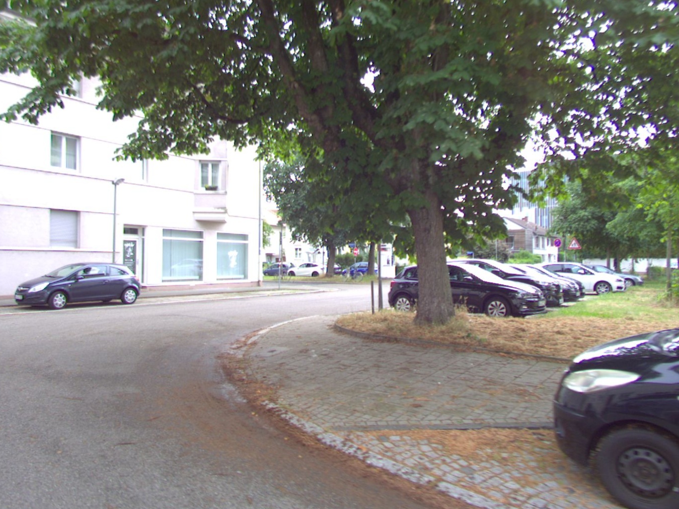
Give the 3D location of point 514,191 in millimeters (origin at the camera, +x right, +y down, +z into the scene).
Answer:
(3136, -1093, 9131)

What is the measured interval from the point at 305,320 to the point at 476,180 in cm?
588

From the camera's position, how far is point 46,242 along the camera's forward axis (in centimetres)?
1839

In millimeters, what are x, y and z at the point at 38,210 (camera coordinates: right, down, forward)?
(-11482, -1636, 18151)

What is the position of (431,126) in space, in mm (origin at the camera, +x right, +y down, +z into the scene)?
(1014, -1380, 5548)

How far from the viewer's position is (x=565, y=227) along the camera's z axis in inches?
1315

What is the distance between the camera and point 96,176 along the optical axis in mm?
20040

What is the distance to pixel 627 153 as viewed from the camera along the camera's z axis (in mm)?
10463

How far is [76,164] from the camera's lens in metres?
20.0

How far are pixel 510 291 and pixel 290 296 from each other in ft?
40.5

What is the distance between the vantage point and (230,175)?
1031 inches

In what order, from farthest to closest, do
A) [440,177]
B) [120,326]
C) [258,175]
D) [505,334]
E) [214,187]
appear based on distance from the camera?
[258,175]
[214,187]
[120,326]
[440,177]
[505,334]

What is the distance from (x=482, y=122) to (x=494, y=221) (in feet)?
13.0

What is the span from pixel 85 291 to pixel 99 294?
484 millimetres

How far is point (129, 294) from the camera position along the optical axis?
56.2 ft

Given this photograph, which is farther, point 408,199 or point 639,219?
point 639,219

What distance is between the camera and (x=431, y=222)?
361 inches

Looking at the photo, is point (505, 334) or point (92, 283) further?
point (92, 283)

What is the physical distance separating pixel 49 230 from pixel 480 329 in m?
17.0

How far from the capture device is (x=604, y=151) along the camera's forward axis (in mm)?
9130

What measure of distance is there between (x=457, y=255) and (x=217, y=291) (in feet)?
53.8

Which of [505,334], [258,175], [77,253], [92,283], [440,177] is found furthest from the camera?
[258,175]

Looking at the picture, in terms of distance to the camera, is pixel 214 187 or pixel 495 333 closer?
pixel 495 333
